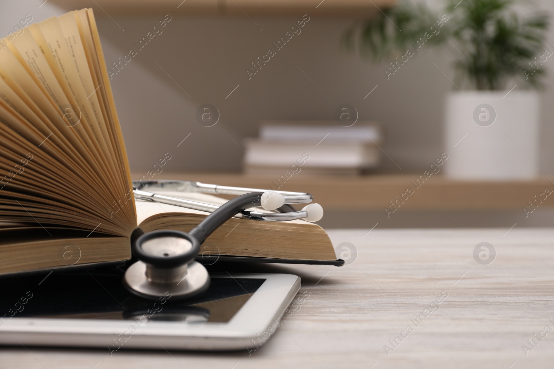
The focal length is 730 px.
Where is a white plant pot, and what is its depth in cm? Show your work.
Position in the image: (492, 135)
Opposite edges: (446, 143), (538, 128)
Span in pixels = sqrt((538 - 446)^2 + (143 - 128)^2) = 93 px
Physical span ≈ 13.2 cm
Distance from the camera = focal length * physical span / span in pixels = 730 * 13.2 / 93 = 103.6 cm
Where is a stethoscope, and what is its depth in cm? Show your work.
Position in the image: (182, 247)
Opposite edges: (123, 280), (309, 193)
Span in pixels = sqrt((309 - 123)^2 + (280 - 193)^2) = 205 px
Physical span ≈ 12.4 cm
Distance from the camera = focal length * physical span / span in pixels = 730 * 12.4 / 205 = 44.2 cm
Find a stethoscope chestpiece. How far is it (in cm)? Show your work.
Position in the image: (166, 266)
Opposite edges: (131, 265), (207, 271)
Span in pixels = sqrt((207 - 131)^2 + (271 - 265)^2) = 76 px
Physical span ≈ 4.6 cm
Distance from the camera = focal length * physical span / span in pixels = 730 * 4.6 / 76 = 44.2 cm
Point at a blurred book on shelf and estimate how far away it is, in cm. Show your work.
Position in the image: (314, 148)
Opposite edges: (245, 150), (382, 141)
Span in pixels = sqrt((382 - 245)^2 + (150 - 141)^2) = 137 px
Physical span ≈ 19.7 cm
Distance from the camera = focal length * physical span / span in pixels = 730 * 19.7 / 137 = 105.0 cm
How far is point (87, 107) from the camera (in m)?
0.451
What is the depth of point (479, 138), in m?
1.040
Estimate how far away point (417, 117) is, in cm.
122.6
